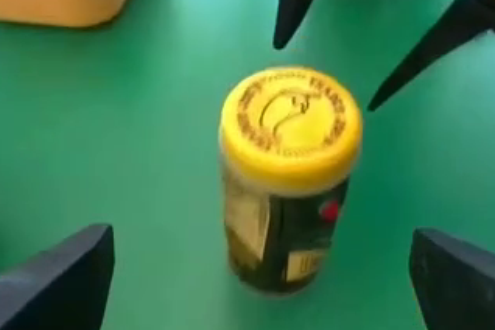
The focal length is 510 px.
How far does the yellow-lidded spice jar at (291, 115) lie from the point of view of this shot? 18.0 cm.
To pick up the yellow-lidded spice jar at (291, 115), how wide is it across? 4.6 cm.
